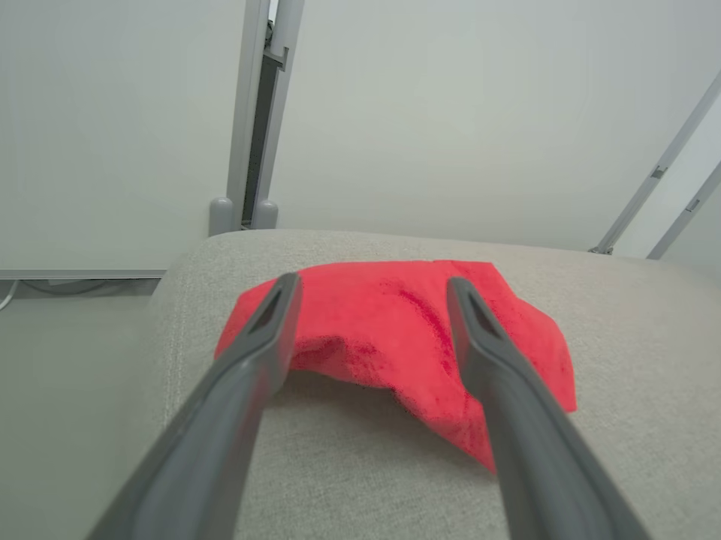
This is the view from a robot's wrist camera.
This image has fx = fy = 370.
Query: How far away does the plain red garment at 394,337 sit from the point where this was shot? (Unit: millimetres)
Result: 180
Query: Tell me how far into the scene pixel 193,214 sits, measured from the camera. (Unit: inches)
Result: 25.7
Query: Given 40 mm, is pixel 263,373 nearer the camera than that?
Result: No
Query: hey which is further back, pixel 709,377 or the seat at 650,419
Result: pixel 709,377
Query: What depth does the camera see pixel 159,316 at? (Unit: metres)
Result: 0.313
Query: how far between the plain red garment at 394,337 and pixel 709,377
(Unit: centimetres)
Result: 40.9
